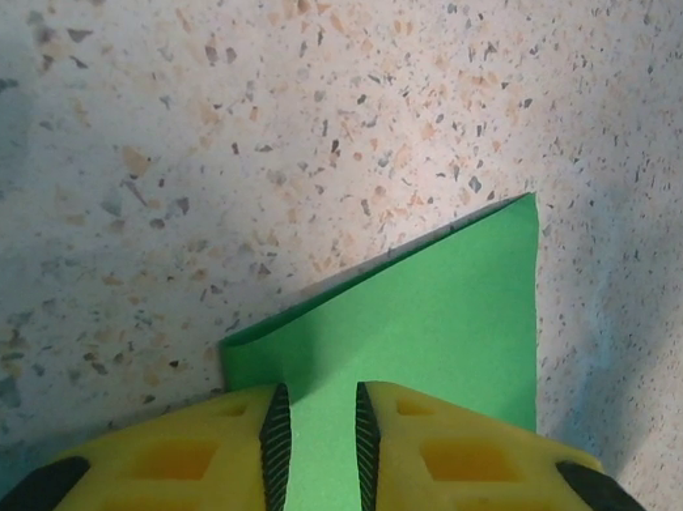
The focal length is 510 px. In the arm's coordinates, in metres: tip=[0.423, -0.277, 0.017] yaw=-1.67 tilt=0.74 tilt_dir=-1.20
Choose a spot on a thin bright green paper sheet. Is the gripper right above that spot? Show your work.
Thin bright green paper sheet: pixel (438, 323)
Spot straight below the gripper: (301, 394)
Error right in the picture ≈ 0.041 m
Error up in the picture ≈ 0.005 m
Picture right, in the arm's axes = (cos(yaw), sin(yaw)) = (cos(-1.67), sin(-1.67)) = (-0.099, -0.995)
Picture up, in the arm's axes = (-sin(yaw), cos(yaw)) = (0.995, -0.099)
Move = error right × picture right + error up × picture up = 0.041 × (-0.099, -0.995) + 0.005 × (0.995, -0.099) = (0.001, -0.041) m
New position = tip + move = (0.423, -0.277) + (0.001, -0.041) = (0.424, -0.318) m
Distance to move = √(0.001² + (-0.041)²) = 0.041 m
Lined up (within 0.02 m)? 0.041 ≥ 0.02, so no
